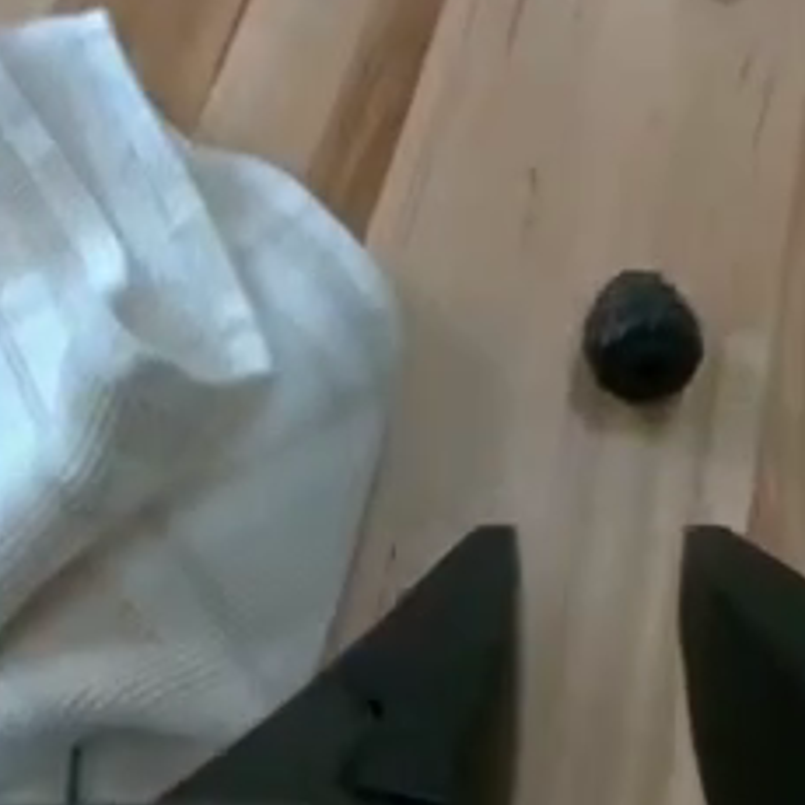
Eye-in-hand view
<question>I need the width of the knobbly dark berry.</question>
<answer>0.9 in</answer>
